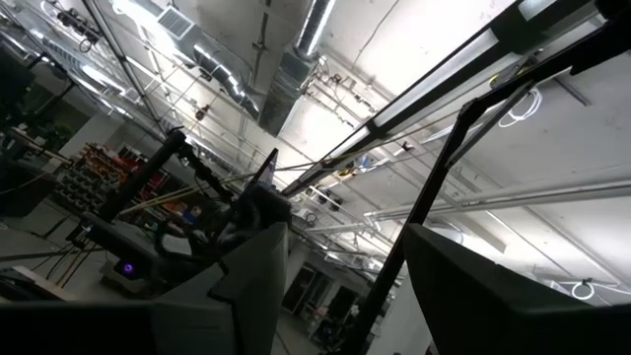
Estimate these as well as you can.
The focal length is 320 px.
The distance from the camera to pixel column 308, row 248 is 6.05 m.
The 3D distance between pixel column 61, row 71 and pixel column 531, row 148 comes to 6.81 m.
Along the camera's viewing axis, pixel column 149, row 172 is 1.19 m out.
Pixel column 531, row 148 lies at roughly 2.92 m from the camera.
